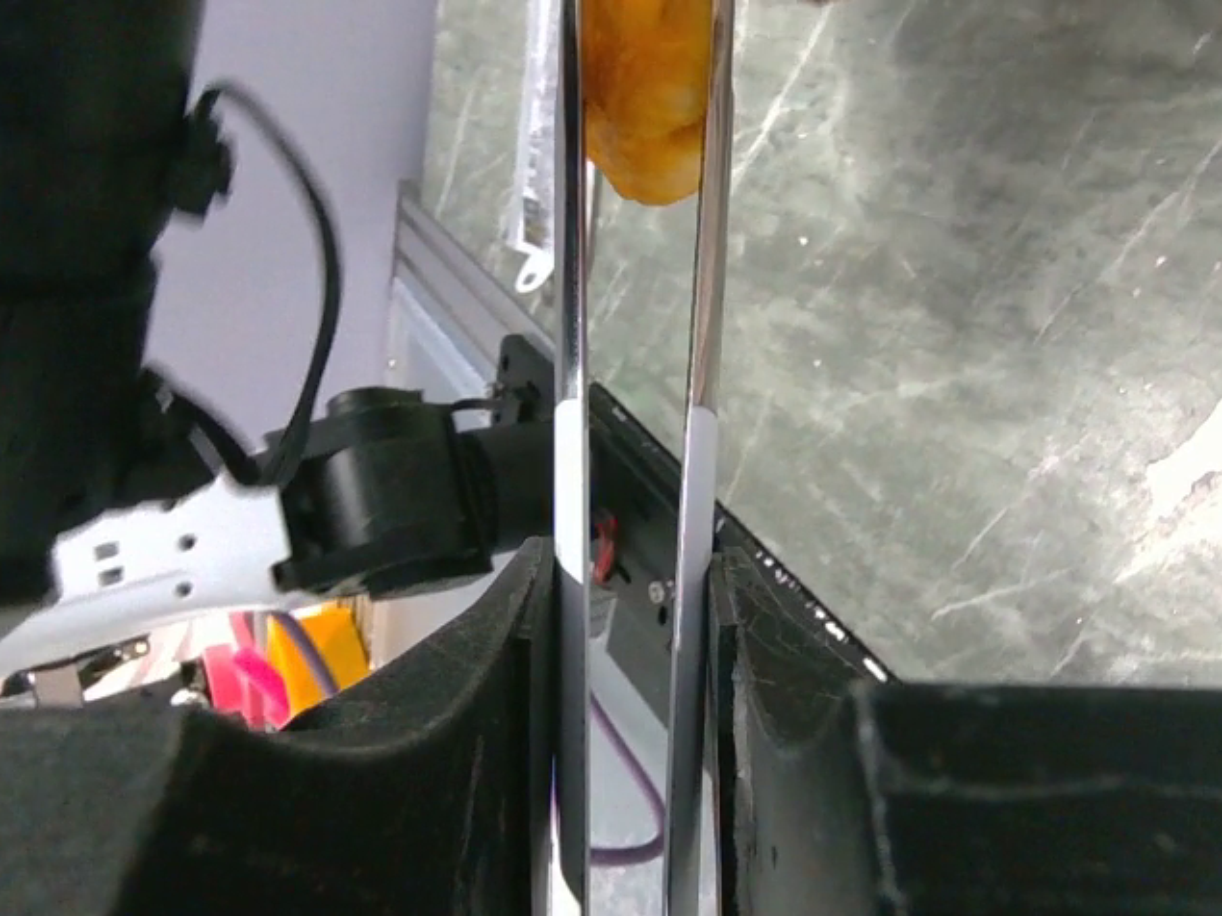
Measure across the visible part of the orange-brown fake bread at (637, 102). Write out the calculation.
Physical size: about 2.2 cm
Edge pixels: (584, 102), (707, 102)
Size in pixels = 707 - 584 = 123 px
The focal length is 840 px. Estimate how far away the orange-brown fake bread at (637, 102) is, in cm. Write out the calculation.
Depth = focal length * physical size / size in pixels = 840 * 2.2 / 123 = 15.0 cm
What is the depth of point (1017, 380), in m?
0.244
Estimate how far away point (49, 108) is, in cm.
11.3
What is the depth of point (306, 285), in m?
0.602
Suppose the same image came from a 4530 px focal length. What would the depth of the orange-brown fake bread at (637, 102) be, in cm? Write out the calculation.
Depth = focal length * physical size / size in pixels = 4530 * 2.2 / 123 = 81.0 cm
